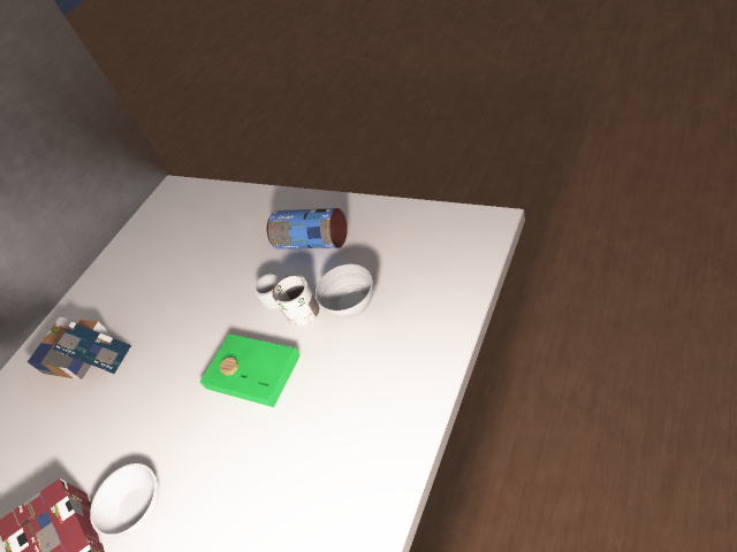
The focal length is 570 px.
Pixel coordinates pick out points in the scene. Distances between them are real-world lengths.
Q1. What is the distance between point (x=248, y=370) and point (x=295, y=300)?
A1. 121 mm

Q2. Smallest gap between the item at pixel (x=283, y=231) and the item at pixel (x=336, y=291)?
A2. 69 mm

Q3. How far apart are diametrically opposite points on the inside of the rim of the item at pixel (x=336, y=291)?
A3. 85 mm

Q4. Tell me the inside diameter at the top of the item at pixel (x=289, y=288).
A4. 48 mm

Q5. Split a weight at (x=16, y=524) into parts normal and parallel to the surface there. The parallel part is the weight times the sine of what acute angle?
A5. 17 degrees

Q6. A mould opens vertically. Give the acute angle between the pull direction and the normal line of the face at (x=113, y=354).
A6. 33 degrees

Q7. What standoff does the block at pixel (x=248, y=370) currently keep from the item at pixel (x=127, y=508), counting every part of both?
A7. 132 mm

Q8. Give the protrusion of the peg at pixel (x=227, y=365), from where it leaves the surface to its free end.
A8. 7 mm

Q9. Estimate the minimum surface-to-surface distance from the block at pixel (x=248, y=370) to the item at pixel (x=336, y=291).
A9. 68 mm

